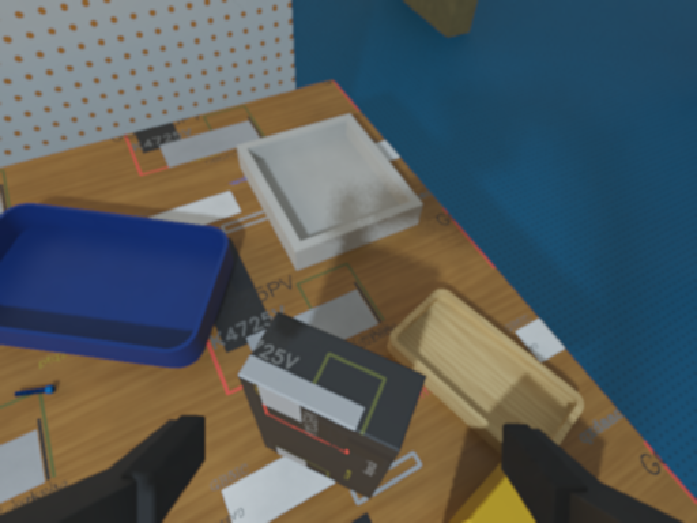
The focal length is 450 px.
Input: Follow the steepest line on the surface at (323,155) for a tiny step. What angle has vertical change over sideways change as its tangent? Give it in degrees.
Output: 0
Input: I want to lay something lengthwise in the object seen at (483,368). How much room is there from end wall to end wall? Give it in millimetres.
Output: 120
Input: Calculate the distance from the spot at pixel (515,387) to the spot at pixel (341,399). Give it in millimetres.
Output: 185
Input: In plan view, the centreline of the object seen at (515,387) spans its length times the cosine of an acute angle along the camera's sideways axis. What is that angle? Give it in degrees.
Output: 45
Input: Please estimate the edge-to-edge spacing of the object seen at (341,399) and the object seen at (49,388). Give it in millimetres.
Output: 150
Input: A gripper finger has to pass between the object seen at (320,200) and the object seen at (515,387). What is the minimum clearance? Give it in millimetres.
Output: 73
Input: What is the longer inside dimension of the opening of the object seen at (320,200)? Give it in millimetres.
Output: 122
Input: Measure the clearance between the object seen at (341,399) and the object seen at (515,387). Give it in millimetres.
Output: 49
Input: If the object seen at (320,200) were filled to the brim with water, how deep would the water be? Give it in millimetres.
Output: 19
